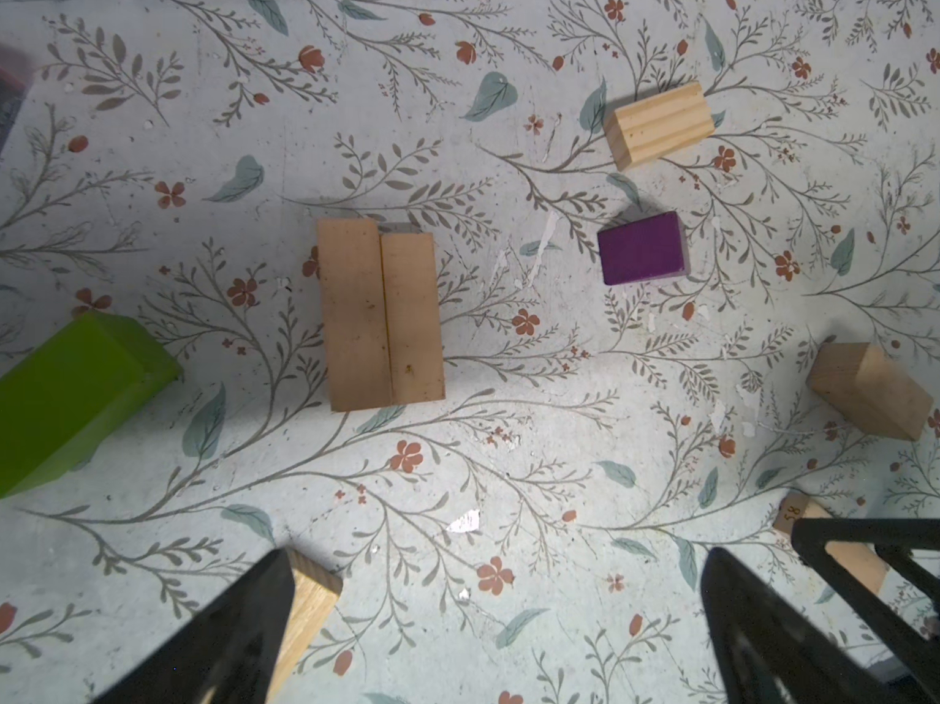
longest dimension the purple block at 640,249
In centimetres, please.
about 4.3 cm
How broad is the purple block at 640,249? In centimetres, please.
about 3.0 cm
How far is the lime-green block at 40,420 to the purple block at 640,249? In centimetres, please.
about 26.2 cm
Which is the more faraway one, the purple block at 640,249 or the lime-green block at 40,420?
the purple block
